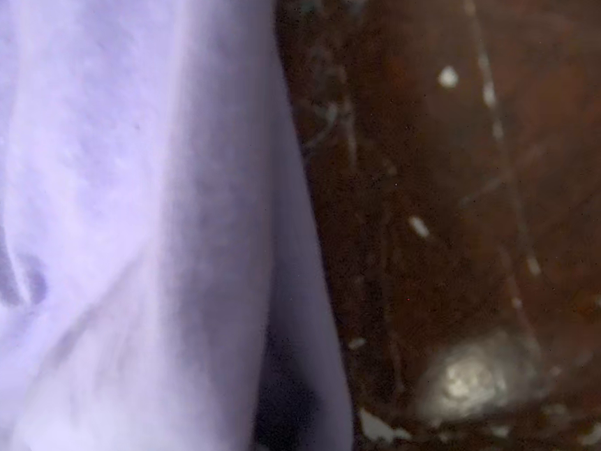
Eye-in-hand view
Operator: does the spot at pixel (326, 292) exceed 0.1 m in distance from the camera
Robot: nope
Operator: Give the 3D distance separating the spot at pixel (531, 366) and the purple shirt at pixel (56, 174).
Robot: Close to 0.084 m.
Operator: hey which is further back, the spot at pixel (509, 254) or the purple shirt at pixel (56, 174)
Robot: The purple shirt at pixel (56, 174).
